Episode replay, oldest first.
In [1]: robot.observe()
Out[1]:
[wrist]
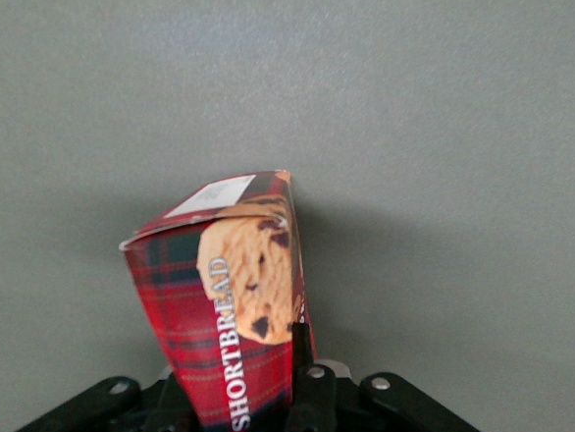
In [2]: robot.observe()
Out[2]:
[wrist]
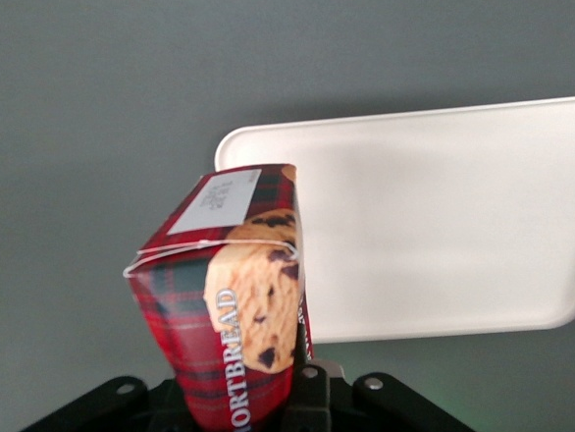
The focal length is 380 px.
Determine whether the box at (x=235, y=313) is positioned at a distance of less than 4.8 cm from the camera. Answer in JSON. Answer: {"result": false}
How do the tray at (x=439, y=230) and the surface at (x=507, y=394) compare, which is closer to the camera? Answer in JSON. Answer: {"result": "tray at (x=439, y=230)"}
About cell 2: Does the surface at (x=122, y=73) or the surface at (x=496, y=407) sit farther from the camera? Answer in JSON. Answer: {"result": "surface at (x=496, y=407)"}
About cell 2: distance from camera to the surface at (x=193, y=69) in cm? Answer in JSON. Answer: {"result_cm": 33.9}
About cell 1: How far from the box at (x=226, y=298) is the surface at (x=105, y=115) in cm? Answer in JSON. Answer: {"result_cm": 11.3}
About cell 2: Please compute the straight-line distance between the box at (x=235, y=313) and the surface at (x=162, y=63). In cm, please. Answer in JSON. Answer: {"result_cm": 32.0}
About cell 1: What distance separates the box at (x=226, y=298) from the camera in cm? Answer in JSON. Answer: {"result_cm": 8.3}
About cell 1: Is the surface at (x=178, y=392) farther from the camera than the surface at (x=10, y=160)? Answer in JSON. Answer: {"result": false}
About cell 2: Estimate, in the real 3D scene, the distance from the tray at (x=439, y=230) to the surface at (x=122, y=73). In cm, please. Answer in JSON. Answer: {"result_cm": 34.3}
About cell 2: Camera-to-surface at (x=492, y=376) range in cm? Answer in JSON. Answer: {"result_cm": 48.4}
